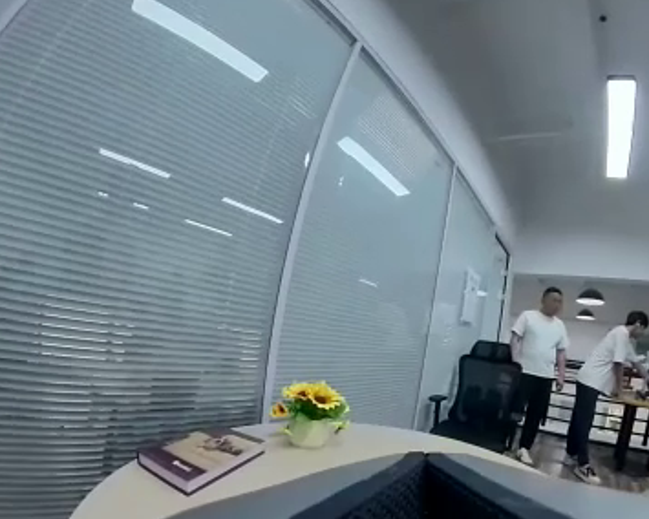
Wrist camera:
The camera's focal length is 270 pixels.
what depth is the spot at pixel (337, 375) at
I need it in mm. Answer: About 1127 millimeters.
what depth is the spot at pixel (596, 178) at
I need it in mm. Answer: About 2343 millimeters.
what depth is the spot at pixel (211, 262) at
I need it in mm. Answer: About 868 millimeters.
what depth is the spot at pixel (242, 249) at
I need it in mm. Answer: About 931 millimeters.
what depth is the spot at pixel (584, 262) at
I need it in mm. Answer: About 2325 millimeters.
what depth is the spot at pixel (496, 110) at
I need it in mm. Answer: About 2460 millimeters.
